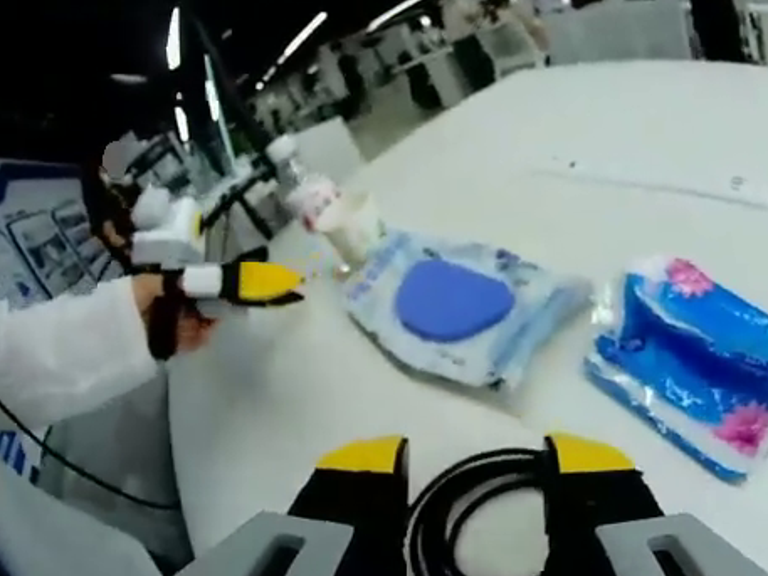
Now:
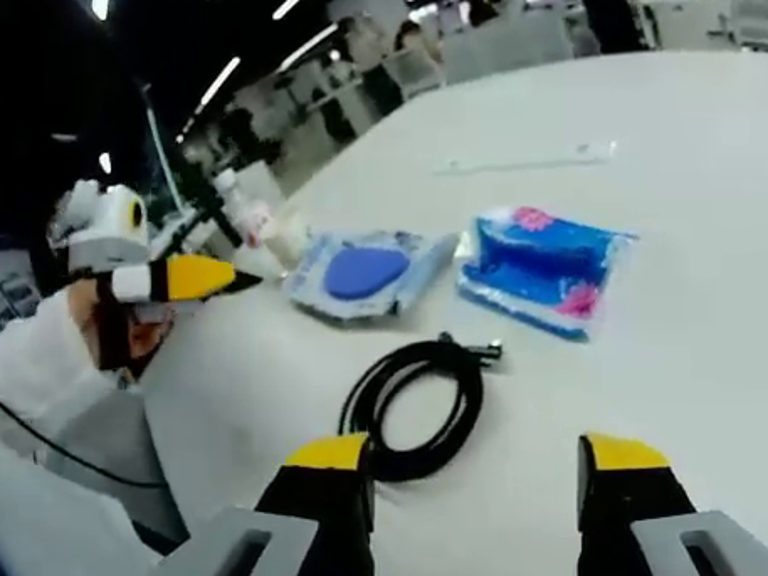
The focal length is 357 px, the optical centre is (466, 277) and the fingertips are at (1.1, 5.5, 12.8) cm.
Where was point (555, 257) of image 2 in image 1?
[728, 363]
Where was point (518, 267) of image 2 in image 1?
[670, 353]
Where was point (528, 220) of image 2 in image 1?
[684, 280]
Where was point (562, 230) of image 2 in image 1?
[738, 318]
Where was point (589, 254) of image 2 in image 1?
out of view
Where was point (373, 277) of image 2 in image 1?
[464, 317]
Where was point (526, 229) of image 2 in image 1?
[681, 292]
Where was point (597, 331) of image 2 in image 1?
[761, 473]
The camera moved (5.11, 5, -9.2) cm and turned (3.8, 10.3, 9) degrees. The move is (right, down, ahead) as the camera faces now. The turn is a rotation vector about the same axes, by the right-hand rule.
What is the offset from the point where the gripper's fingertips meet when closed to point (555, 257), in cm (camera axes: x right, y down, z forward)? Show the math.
In image 1: (728, 363)
Lens distortion: too large to triangulate
Depth by eye: about 26.2 cm
Right of the camera: about 6.7 cm
Down from the camera: about -1.5 cm
Offset = (right, down, depth) - fingertips = (6.7, -1.5, 26.2) - (1.1, 5.5, 12.8) = (5.6, -7.0, 13.4) cm
Would closing now pinch that exact spot? no
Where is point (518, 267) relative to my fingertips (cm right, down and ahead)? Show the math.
In image 1: (670, 353)
Lens distortion: too large to triangulate
Depth by eye: about 28.9 cm
Right of the camera = (x - centre x) * depth / focal length = (518 - 466) * 28.9 / 357 = 4.2 cm
Down from the camera = (y - centre y) * depth / focal length = (267 - 277) * 28.9 / 357 = -0.8 cm
Offset = (right, down, depth) - fingertips = (4.2, -0.8, 28.9) - (1.1, 5.5, 12.8) = (3.1, -6.3, 16.1) cm
Would closing now pinch that exact spot? no
